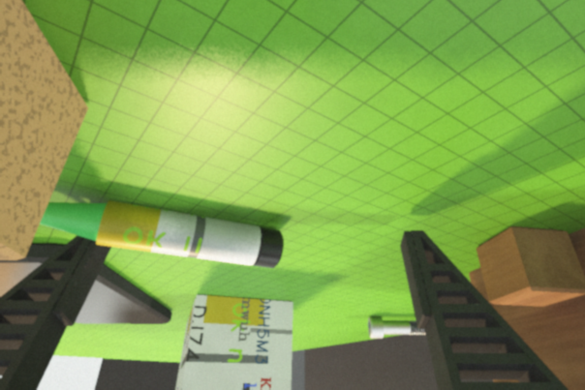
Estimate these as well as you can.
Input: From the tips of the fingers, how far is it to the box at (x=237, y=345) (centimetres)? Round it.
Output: 12 cm
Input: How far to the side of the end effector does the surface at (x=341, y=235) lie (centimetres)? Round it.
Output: right: 3 cm
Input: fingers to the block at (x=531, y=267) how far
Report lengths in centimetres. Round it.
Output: 10 cm
